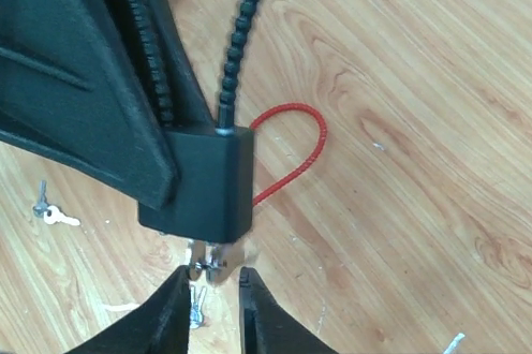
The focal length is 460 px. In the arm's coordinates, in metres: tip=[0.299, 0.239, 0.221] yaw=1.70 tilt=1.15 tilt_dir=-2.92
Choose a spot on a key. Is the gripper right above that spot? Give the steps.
Key: at (55, 216)
Where the gripper would land: (217, 278)
Offset right in the image: about -0.197 m
Offset up in the image: about 0.089 m
Image right, in the arm's axes = (cos(yaw), sin(yaw)) = (cos(1.70), sin(1.70)) = (-0.129, 0.992)
Image up, in the arm's axes = (-sin(yaw), cos(yaw)) = (-0.992, -0.129)
Move = offset right * image right + offset up * image up = -0.197 * (-0.129, 0.992) + 0.089 * (-0.992, -0.129) = (-0.063, -0.207) m
Target = tip + move = (0.299, 0.239) + (-0.063, -0.207) = (0.236, 0.032) m
Length of the move = sqrt((-0.063)^2 + (-0.207)^2) = 0.216 m
Lined up (within 0.02 m)? 0.216 >= 0.02, so no
